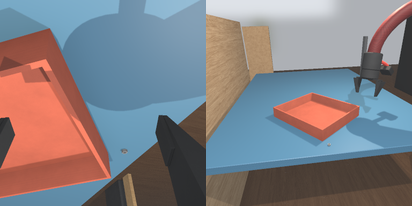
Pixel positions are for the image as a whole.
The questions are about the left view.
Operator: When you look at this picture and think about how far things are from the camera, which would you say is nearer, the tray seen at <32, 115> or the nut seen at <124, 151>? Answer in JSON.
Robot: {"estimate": "tray"}
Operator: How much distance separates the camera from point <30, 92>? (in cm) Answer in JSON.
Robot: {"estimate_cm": 26.0}
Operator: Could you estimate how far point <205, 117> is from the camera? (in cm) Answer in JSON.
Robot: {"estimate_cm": 159.4}
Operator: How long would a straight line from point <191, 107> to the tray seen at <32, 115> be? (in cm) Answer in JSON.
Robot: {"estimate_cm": 23.4}
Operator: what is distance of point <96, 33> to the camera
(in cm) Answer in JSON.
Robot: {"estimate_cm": 21.2}
